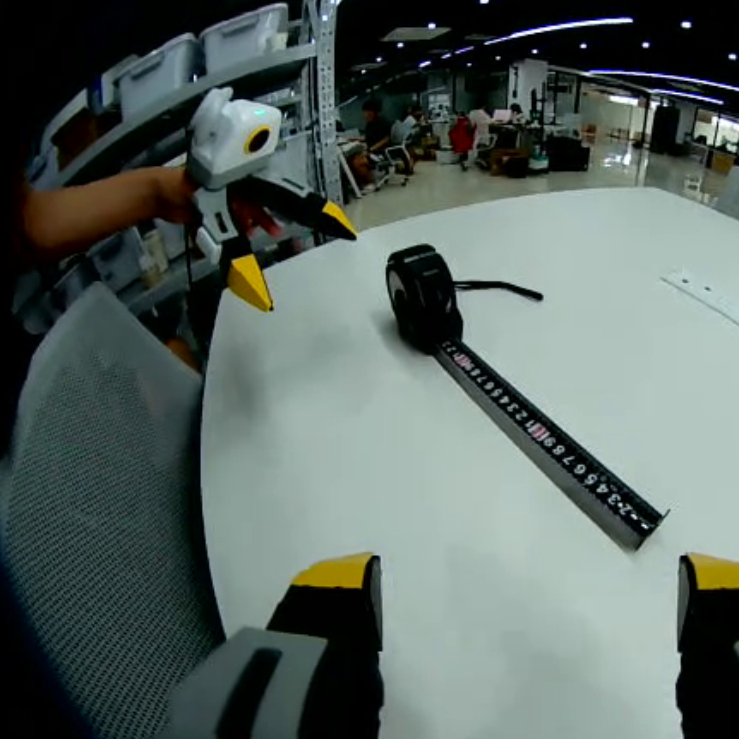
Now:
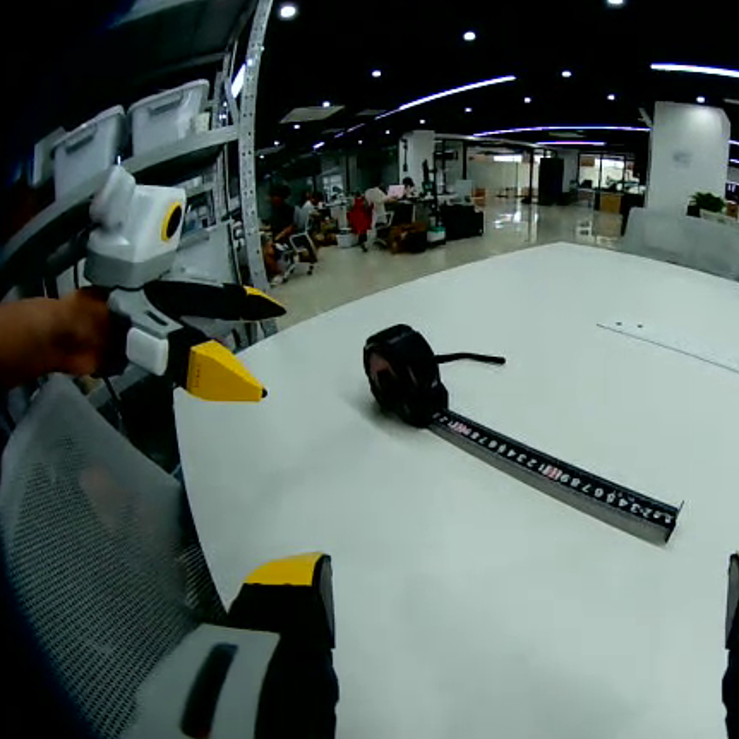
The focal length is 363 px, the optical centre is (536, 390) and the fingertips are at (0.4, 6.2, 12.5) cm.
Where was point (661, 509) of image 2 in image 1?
[642, 510]
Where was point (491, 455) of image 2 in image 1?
[483, 397]
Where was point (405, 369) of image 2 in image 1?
[416, 291]
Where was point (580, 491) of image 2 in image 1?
[560, 462]
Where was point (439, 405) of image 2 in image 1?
[452, 333]
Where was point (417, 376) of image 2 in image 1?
[427, 300]
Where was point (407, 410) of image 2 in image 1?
[412, 333]
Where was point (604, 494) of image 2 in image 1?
[585, 473]
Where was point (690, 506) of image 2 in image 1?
[676, 515]
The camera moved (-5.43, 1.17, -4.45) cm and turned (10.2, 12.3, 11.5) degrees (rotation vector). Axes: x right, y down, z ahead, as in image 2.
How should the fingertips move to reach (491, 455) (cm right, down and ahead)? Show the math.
In image 1: (483, 397)
Lens distortion: small
Corrected for the turn = (483, 397) rotated by (-10.2, -12.3, -11.5) degrees = (407, 484)
Shift in x = 407 - 491 = -84 px
Pixels from centre = 407 - 536 = -129 px
Depth = (focal length * move right - pixels from centre * move ahead) / shift = (363 * (-5.43) - (-129) * (-4.45)) / (-84) = (-1971.09 - 574.05) / (-84) = -2545.14 / (-84) = 30.3 cm
Right of the camera = (x - centre x) * depth / focal length = (491 - 536) * 30.3 / 363 = -3.8 cm
Down from the camera = (y - centre y) * depth / focal length = (455 - 390) * 30.3 / 363 = 5.4 cm
From the fingertips = (right, down, depth) - fingertips = (-3.8, 5.4, 30.3) - (0.4, 6.2, 12.5) = (-4.2, -0.8, 17.8) cm
Between the fingers? no
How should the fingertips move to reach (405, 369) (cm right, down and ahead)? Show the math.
In image 1: (416, 291)
Lens distortion: small
Corrected for the turn = (416, 291) rotated by (-10.2, -12.3, -11.5) degrees = (314, 387)
Shift in x = 314 - 405 = -91 px
Pixels from centre = 314 - 536 = -222 px
Depth = (focal length * move right - pixels from centre * move ahead) / shift = (363 * (-5.43) - (-222) * (-4.45)) / (-91) = (-1971.09 - 987.9) / (-91) = -2958.99 / (-91) = 32.5 cm
Right of the camera ≈ -12.3 cm
Down from the camera ≈ -1.9 cm
From the fingertips = (right, down, depth) - fingertips = (-12.3, -1.9, 32.5) - (0.4, 6.2, 12.5) = (-12.7, -8.1, 20.0) cm
Between the fingers? no
